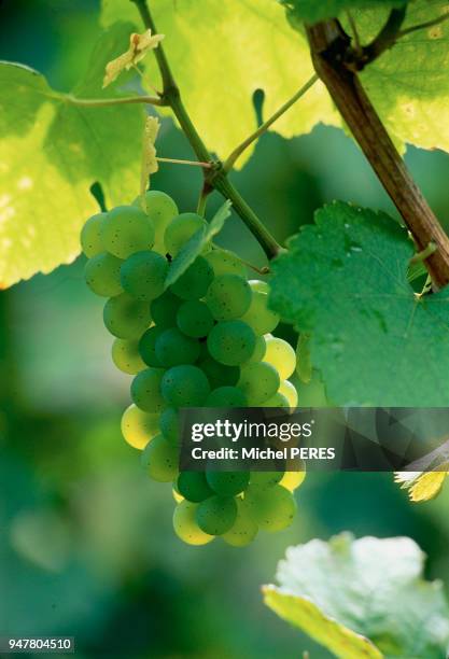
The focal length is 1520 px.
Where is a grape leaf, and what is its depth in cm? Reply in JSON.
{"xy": [197, 244], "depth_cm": 43.9}
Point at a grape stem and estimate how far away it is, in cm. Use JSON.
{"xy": [267, 124], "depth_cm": 48.6}
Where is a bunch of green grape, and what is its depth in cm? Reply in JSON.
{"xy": [191, 359], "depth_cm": 46.5}
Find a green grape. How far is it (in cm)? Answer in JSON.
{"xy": [158, 214], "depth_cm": 48.4}
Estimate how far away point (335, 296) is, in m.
0.429
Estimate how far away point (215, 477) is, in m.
0.462
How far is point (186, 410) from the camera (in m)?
0.462
